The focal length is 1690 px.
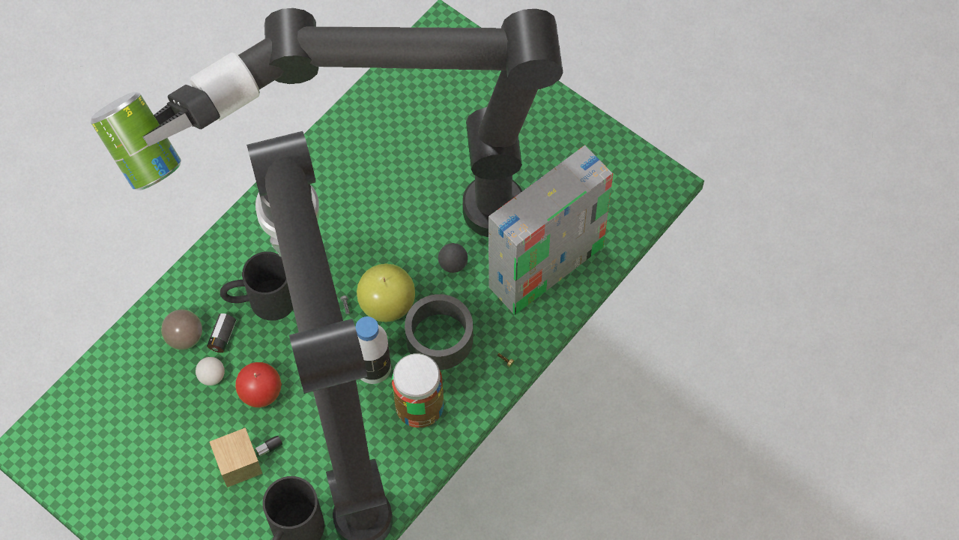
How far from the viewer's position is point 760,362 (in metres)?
3.14

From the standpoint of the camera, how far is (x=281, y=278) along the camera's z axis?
2.42 meters

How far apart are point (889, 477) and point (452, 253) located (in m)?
1.08

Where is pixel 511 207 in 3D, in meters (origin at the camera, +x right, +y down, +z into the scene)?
(0.042, -0.083, 2.230)

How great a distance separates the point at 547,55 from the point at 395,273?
0.44 metres

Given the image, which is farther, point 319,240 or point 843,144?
point 843,144

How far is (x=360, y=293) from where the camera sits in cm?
235.5

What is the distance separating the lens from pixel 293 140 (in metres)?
1.87

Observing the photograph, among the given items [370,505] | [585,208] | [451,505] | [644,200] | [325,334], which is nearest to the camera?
[325,334]

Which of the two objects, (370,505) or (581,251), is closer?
(370,505)

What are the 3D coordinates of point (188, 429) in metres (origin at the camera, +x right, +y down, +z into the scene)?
(-0.402, 0.220, 2.330)

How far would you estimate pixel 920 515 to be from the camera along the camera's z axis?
3007mm

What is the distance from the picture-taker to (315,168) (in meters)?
2.51

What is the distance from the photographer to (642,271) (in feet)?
10.57

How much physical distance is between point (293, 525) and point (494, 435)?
0.86 metres

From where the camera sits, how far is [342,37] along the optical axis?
86.00 inches

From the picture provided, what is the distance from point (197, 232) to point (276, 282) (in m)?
0.88

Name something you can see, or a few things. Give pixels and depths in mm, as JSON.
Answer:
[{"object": "mug", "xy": [263, 286], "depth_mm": 2420}, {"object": "plug", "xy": [269, 445], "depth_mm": 2304}]
